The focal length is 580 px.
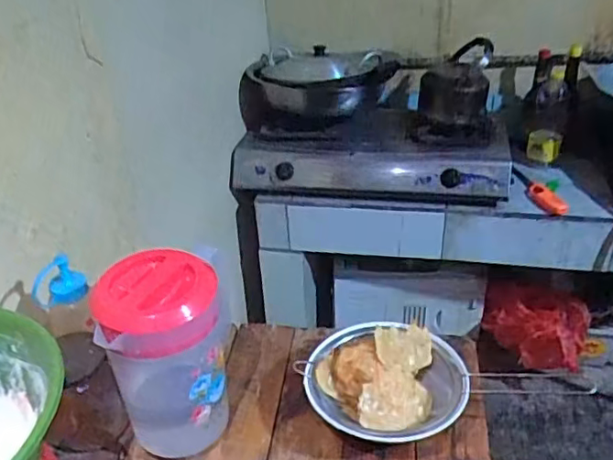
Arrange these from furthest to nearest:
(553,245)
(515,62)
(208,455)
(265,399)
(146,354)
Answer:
1. (515,62)
2. (553,245)
3. (265,399)
4. (208,455)
5. (146,354)

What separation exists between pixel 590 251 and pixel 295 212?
2.611 ft

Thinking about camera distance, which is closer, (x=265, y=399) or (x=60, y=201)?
(x=265, y=399)

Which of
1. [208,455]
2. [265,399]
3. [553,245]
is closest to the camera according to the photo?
[208,455]

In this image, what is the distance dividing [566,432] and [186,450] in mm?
1331

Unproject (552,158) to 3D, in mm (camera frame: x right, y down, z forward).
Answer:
(761, -219, 1807)

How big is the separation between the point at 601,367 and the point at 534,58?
41.37 inches

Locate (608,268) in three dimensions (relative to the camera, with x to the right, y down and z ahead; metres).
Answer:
(0.796, 0.103, 1.538)

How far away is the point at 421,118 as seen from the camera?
5.732 ft

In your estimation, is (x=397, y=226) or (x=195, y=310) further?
(x=397, y=226)

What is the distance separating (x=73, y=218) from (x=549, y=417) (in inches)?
56.05

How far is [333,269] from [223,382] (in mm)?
1131

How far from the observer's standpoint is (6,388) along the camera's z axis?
1.697ft

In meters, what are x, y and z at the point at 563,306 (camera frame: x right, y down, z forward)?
(0.799, 0.238, 1.812)

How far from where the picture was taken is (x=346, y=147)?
5.587 feet

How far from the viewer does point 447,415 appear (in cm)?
66.6

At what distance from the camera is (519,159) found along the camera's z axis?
182.7 cm

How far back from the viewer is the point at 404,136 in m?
1.717

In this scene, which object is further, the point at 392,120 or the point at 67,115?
the point at 392,120

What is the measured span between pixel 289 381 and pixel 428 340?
197mm

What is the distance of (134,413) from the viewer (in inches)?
27.59

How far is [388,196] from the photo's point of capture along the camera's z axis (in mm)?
1605

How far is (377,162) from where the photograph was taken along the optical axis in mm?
1669
